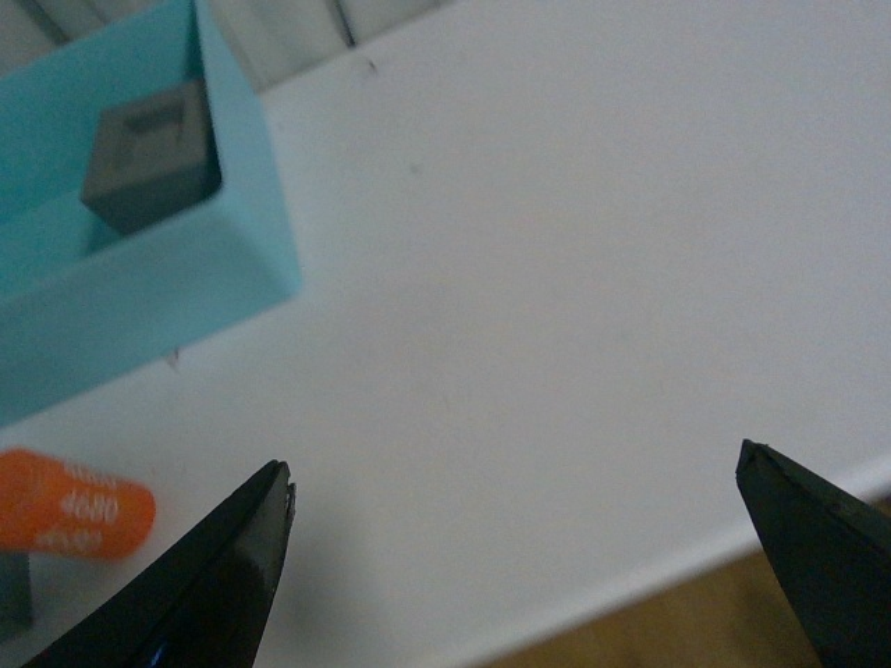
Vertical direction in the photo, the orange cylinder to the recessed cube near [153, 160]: up.
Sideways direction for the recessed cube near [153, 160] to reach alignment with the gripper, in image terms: right.
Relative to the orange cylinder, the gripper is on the right.
